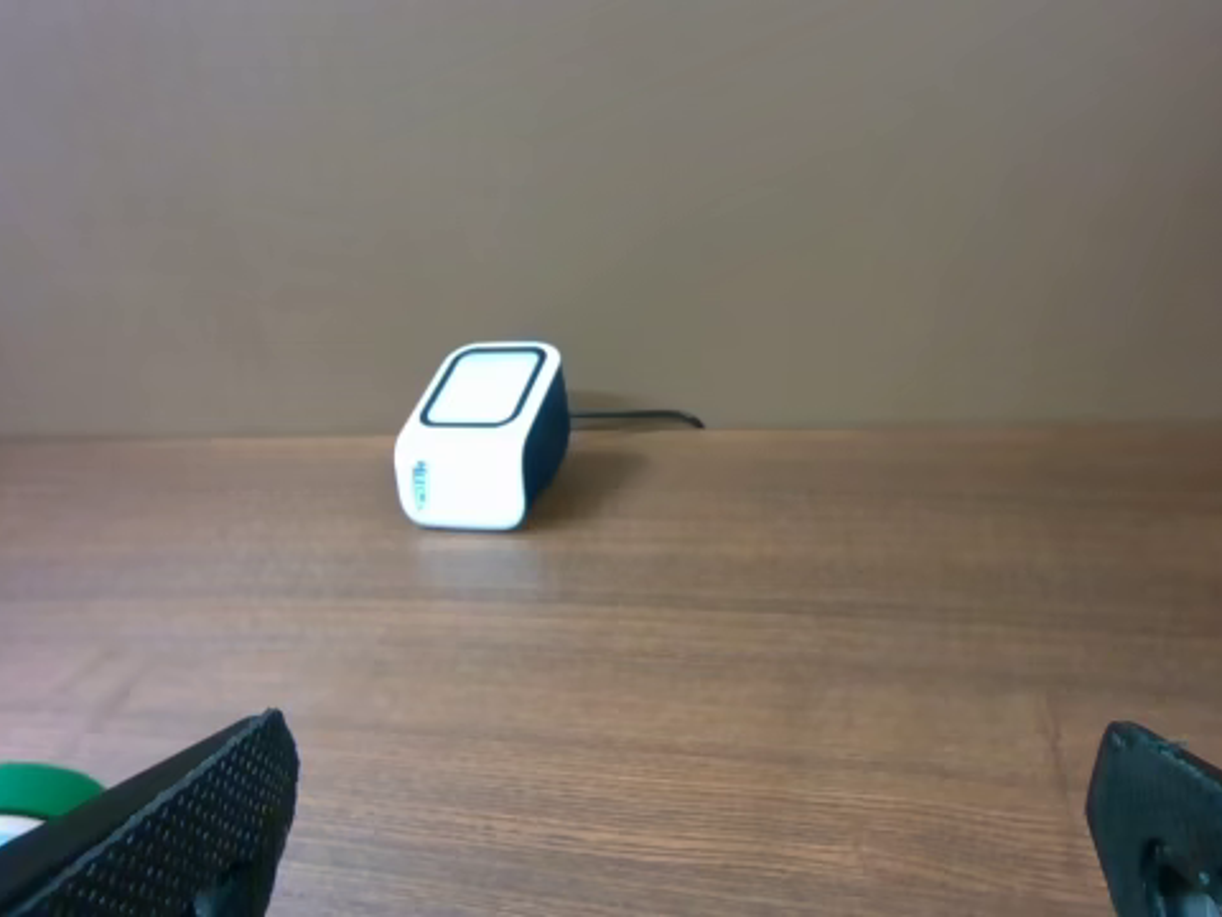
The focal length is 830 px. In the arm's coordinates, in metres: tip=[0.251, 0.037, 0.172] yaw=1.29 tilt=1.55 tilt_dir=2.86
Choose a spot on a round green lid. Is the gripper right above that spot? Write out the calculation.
Round green lid: at (34, 790)
Spot straight below the gripper: below the picture
Gap right in the picture ≈ -0.232 m
Gap up in the picture ≈ 0.125 m
Picture right, in the arm's axes = (cos(yaw), sin(yaw)) = (cos(1.29), sin(1.29)) = (0.277, 0.961)
Picture up, in the arm's axes = (-sin(yaw), cos(yaw)) = (-0.961, 0.277)
Move = gap right × picture right + gap up × picture up = -0.232 × (0.277, 0.961) + 0.125 × (-0.961, 0.277) = (-0.184, -0.188) m
Target = tip + move = (0.251, 0.037) + (-0.184, -0.188) = (0.067, -0.151) m
Length of the move = √((-0.184)² + (-0.188)²) = 0.263 m
Lined up (within 0.02 m)? 0.263 ≥ 0.02, so no
